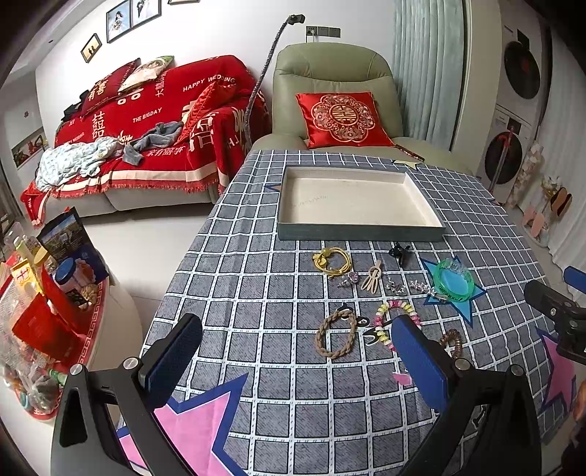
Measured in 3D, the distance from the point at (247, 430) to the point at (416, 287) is 28.5cm.
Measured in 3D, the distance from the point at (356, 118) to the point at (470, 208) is 74.3cm.
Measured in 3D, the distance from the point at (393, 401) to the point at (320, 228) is 26.0cm.
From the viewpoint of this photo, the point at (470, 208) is 44.4cm away.
